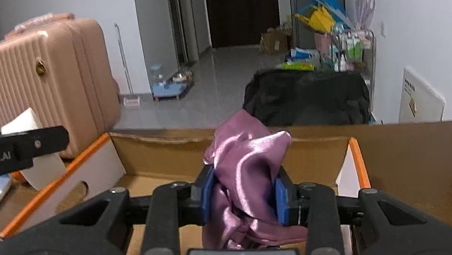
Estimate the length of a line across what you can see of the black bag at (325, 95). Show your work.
Physical size: about 49.6 cm
Edges: (244, 98), (369, 94)
Apparent size = sqrt((369 - 244)^2 + (98 - 94)^2) = 125 px
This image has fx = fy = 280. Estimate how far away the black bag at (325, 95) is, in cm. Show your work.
Distance from the camera = focal length * physical size / apparent size = 280 * 49.6 / 125 = 111.1 cm
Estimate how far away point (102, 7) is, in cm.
246.4
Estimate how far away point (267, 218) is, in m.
0.110
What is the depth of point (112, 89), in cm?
49.8
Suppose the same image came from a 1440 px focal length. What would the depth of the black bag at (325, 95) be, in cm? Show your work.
Distance from the camera = focal length * physical size / apparent size = 1440 * 49.6 / 125 = 571.4 cm
